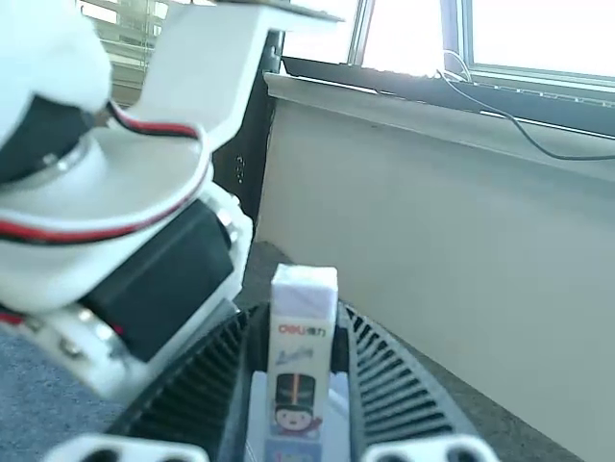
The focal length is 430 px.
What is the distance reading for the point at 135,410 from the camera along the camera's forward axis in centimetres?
8.3

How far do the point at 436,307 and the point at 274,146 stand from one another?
14.93 inches

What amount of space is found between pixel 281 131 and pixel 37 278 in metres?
0.63

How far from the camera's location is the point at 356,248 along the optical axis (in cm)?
59.6

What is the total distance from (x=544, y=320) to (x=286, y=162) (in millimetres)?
435

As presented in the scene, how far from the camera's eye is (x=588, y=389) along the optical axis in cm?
40.0

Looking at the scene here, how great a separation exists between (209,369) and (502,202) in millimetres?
411

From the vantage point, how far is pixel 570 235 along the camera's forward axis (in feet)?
1.32

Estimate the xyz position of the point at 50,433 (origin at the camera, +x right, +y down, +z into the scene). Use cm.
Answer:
(-19.4, 14.5, 31.1)

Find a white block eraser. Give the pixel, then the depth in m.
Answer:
(301,390), 0.120 m

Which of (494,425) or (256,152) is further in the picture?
(256,152)

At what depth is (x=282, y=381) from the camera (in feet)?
0.39

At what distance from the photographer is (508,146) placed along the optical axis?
0.41m

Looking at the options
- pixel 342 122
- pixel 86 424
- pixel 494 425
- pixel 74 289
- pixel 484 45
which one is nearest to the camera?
pixel 74 289

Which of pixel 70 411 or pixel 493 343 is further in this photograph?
pixel 493 343

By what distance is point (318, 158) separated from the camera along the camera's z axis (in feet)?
2.11

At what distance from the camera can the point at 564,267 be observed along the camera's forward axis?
1.340 feet

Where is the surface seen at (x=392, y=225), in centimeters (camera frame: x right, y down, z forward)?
(9.2, -0.8, 55.0)
